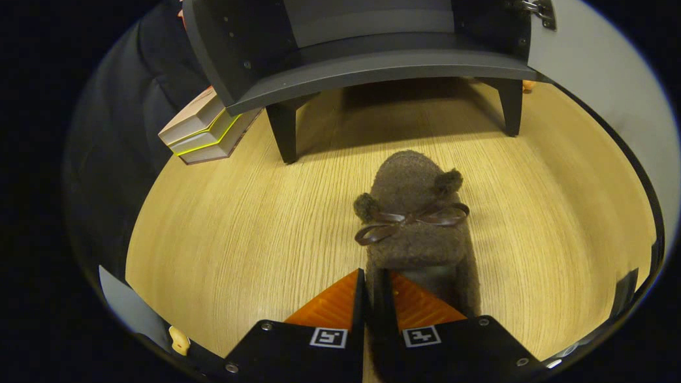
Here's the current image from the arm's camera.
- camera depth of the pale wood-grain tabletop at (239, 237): 11.7 cm
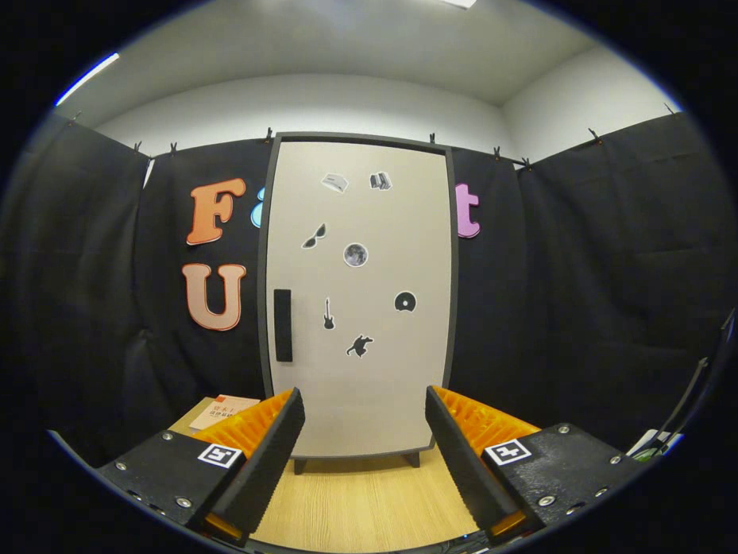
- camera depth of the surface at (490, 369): 114.8 cm
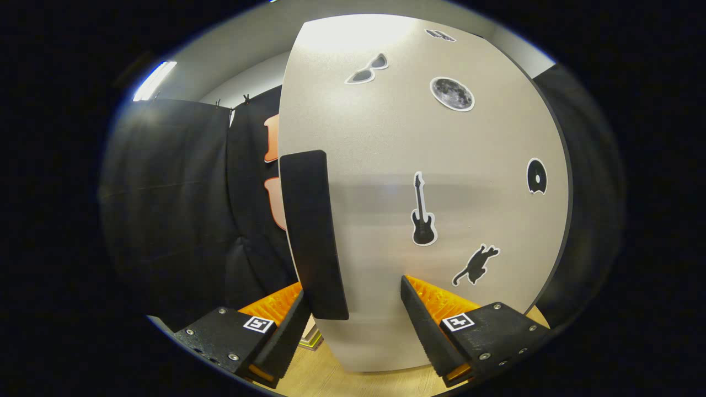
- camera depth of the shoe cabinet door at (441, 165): 13.4 cm
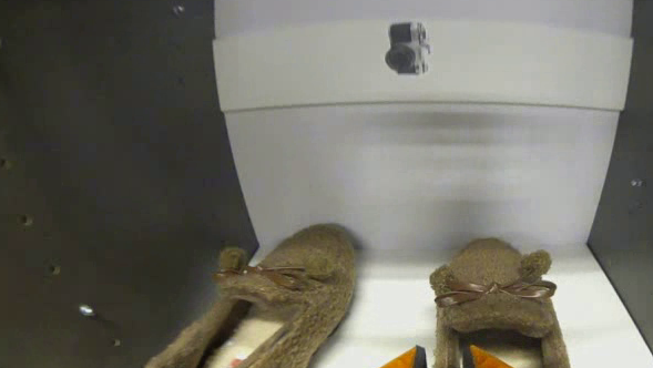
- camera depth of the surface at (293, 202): 35.1 cm
